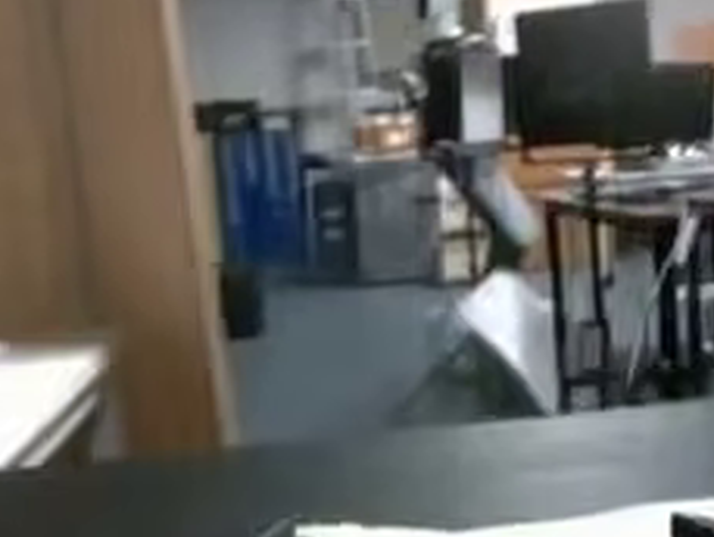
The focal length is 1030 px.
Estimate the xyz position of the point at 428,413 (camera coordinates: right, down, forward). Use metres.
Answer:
(0.265, 0.519, 3.650)

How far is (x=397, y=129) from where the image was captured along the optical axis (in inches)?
278.15

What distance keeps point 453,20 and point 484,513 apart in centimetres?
354.8

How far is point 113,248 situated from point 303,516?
90.9cm

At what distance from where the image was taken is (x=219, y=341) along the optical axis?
3.741 feet

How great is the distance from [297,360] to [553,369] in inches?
61.07

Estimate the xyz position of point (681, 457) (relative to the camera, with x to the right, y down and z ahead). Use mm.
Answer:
(194, 112, 592)

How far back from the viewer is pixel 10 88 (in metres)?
1.48

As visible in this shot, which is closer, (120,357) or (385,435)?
(385,435)

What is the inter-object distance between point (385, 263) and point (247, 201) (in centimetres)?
188.0

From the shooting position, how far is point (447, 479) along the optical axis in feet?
1.97

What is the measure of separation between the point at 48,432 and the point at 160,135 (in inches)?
14.08

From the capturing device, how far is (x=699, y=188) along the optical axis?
268.0 centimetres

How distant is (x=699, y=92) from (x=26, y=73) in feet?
10.74

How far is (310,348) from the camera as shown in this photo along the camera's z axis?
501.1 cm

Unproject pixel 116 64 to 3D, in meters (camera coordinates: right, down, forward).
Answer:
(-0.280, -0.240, 1.249)

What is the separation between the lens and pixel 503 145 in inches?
129.46

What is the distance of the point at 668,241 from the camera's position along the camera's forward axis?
2340 millimetres

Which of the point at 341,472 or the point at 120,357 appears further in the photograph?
the point at 120,357

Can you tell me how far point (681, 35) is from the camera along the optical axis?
734.0cm
